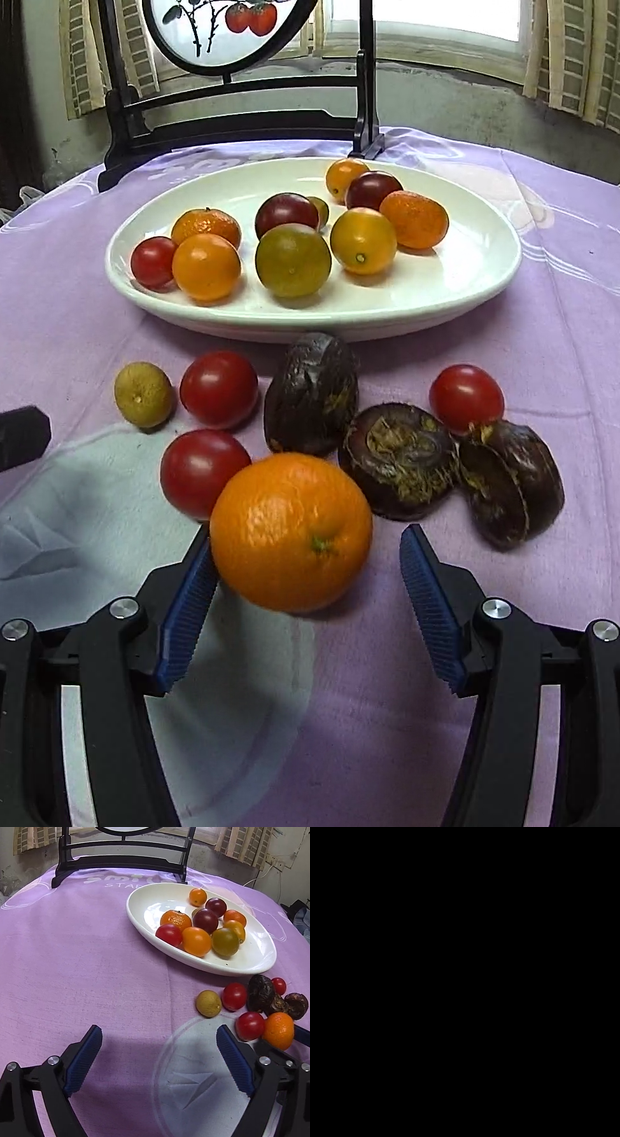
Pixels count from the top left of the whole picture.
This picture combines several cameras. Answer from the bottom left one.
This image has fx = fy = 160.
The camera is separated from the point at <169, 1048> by fourteen centimetres.
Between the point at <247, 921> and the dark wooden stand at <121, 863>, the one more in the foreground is the point at <247, 921>.
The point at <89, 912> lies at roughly twenty-four centimetres from the camera.
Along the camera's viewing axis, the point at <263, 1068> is six centimetres out.
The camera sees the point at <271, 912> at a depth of thirty-nine centimetres.
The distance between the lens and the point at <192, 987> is eighteen centimetres.
